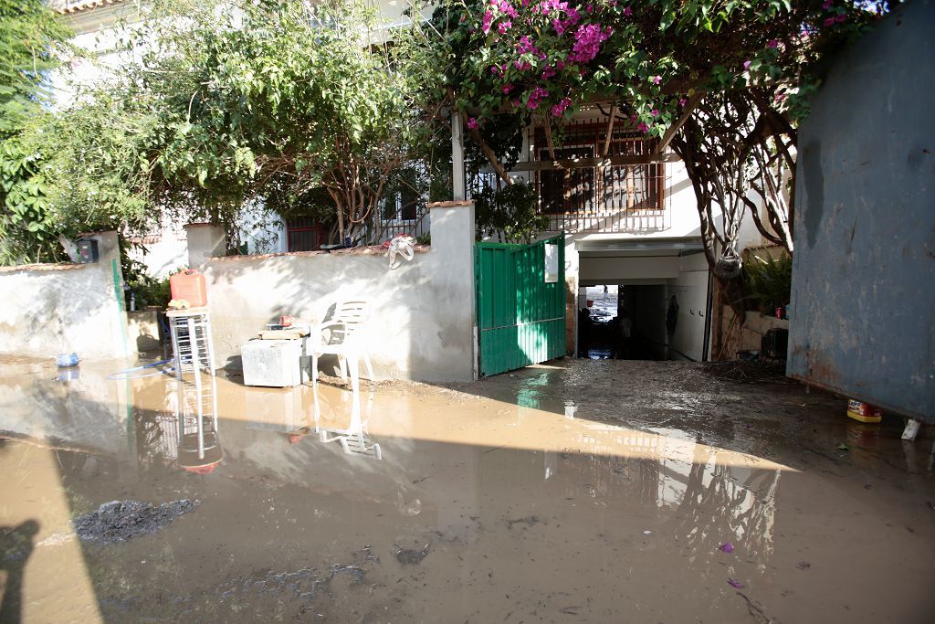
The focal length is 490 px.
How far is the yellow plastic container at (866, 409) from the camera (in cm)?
443.0
